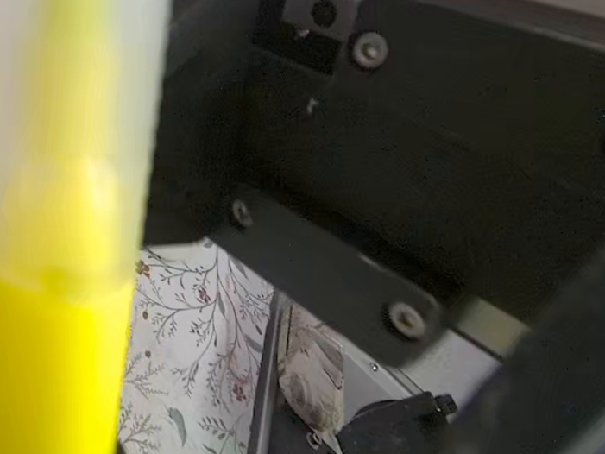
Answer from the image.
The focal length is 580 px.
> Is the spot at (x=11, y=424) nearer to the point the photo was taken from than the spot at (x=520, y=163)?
Yes
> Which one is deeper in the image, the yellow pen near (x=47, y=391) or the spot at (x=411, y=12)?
The spot at (x=411, y=12), it's more distant.
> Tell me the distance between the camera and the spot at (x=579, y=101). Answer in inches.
The camera is 4.4 inches from the spot at (x=579, y=101).
